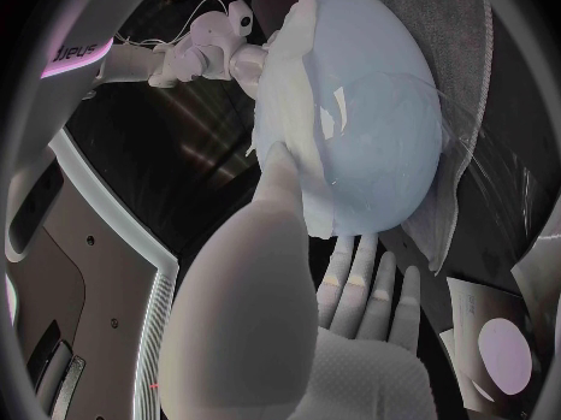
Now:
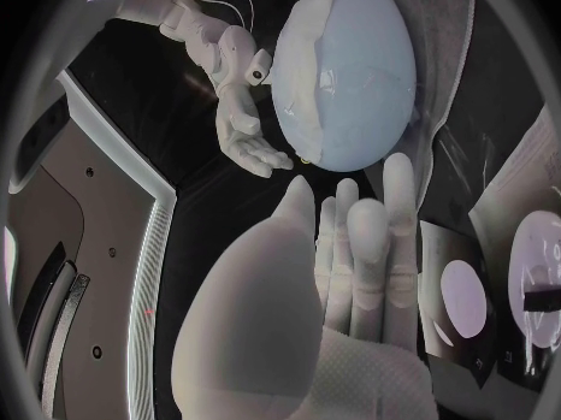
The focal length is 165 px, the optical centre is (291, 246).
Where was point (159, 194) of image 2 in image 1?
[161, 263]
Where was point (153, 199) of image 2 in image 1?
[155, 268]
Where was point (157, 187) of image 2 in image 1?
[158, 256]
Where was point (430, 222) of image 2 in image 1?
[459, 278]
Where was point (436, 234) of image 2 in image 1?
[468, 291]
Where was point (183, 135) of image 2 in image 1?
[182, 204]
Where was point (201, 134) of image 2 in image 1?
[199, 202]
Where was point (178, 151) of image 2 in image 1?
[178, 219]
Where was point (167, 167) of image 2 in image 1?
[169, 236]
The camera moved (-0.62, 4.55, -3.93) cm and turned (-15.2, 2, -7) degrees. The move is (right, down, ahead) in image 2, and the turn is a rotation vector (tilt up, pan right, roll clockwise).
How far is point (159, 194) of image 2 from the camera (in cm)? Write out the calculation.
Match in image 1: (161, 263)
Lens distortion: too large to triangulate
Estimated depth ≈ 130.6 cm
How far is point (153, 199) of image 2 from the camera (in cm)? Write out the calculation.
Match in image 1: (155, 268)
Lens distortion: too large to triangulate
Estimated depth ≈ 123.6 cm
